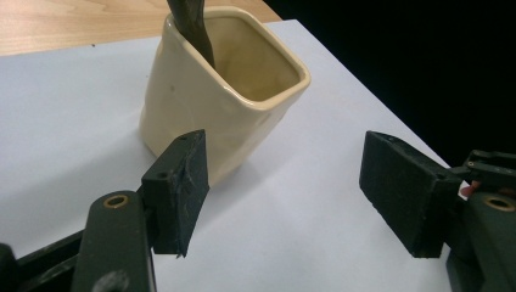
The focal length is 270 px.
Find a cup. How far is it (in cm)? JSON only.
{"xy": [231, 100], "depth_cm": 13.9}
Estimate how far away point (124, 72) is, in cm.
25.5
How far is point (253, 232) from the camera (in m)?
0.223
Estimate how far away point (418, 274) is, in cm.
28.5
